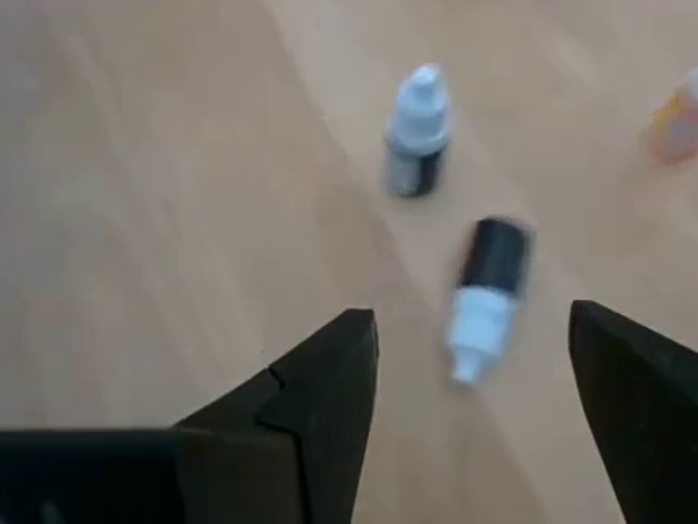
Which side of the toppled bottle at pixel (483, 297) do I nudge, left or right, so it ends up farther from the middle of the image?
left
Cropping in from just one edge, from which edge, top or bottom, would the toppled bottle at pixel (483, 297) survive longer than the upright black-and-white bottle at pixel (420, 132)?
top
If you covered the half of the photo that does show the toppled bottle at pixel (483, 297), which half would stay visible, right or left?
left
